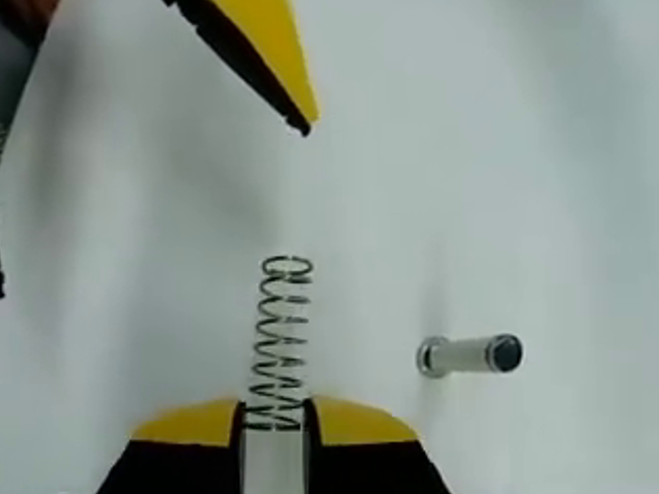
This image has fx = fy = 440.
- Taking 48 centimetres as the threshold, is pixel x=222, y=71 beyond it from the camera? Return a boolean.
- False
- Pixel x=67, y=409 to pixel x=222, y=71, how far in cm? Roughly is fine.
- ~17 centimetres.
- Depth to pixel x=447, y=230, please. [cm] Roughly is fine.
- ~19 centimetres.
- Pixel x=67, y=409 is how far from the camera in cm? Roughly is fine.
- ~15 centimetres.
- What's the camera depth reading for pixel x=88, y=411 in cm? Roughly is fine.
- ~15 centimetres.
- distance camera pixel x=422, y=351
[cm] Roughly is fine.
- ~17 centimetres.
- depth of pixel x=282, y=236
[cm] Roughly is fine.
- ~18 centimetres.
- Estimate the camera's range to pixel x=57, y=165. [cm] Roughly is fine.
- ~17 centimetres.
